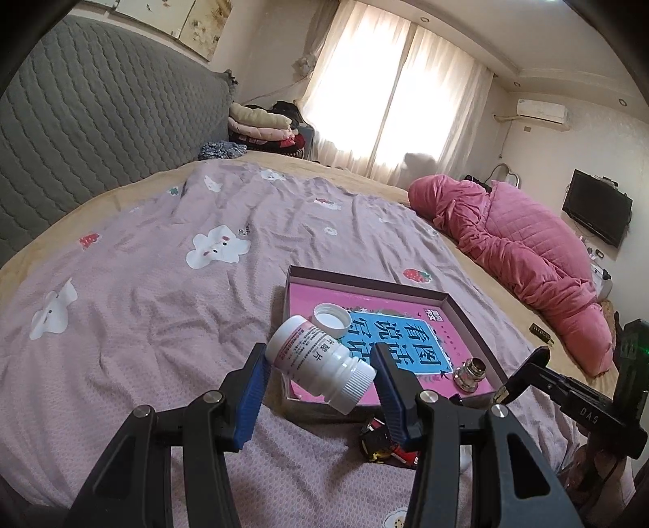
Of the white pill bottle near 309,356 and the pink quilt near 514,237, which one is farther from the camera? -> The pink quilt
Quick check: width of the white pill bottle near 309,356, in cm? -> 2.5 centimetres
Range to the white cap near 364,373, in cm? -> 9.8 centimetres
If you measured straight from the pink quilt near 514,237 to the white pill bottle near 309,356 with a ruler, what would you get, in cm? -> 108.8 centimetres
